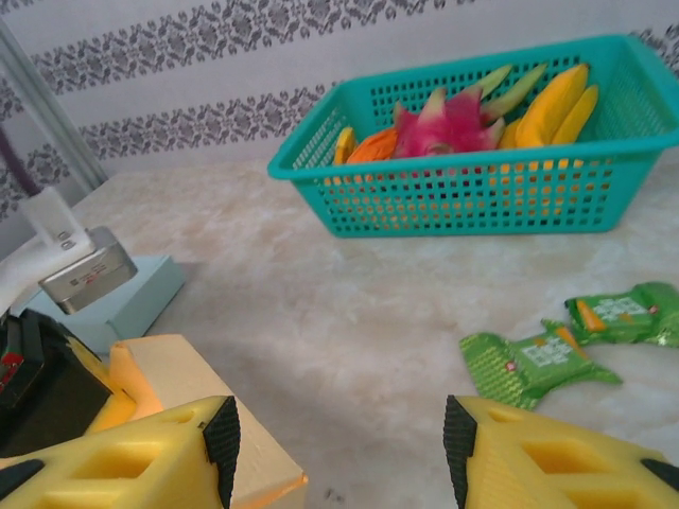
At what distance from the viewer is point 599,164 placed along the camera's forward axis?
0.313 m

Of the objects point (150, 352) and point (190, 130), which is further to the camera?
point (190, 130)

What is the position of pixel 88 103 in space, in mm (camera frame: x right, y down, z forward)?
(-458, -284, 753)

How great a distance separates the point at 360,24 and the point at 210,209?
1.065ft

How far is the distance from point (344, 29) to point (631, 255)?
42.6 cm

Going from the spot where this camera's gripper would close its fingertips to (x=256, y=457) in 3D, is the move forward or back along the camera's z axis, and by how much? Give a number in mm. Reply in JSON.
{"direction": "forward", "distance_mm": 92}

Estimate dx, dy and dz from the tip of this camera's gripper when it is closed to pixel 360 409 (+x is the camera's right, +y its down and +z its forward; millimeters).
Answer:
(14, 73, 207)

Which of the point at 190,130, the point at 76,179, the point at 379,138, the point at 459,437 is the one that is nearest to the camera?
the point at 459,437

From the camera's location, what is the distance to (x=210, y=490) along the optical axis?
0.076 metres

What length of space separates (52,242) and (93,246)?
0.069ft

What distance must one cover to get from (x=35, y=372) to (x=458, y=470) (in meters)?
0.200

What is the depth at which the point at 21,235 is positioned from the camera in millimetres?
740

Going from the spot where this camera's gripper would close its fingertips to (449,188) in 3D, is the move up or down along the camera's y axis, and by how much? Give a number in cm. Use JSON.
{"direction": "up", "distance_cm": 9.7}

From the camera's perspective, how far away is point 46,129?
30.60 inches

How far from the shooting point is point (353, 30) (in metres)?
0.536

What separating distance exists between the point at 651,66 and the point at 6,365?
52.4 centimetres

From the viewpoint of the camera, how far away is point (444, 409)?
11.18 inches

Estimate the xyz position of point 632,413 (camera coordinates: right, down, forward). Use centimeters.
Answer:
(17.8, 9.3, 25.0)

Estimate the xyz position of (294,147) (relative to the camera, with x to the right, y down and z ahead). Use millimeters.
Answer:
(-49, -119, 447)

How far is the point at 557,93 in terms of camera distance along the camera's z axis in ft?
1.413

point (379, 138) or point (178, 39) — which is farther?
point (178, 39)

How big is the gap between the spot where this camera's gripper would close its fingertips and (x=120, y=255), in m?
0.182

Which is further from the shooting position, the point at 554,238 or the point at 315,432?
the point at 554,238

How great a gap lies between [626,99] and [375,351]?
1.145 ft

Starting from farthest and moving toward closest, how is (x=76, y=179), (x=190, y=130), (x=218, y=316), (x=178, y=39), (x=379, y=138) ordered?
(x=76, y=179) → (x=190, y=130) → (x=178, y=39) → (x=379, y=138) → (x=218, y=316)

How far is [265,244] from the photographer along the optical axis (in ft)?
1.647

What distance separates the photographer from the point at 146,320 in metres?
0.429
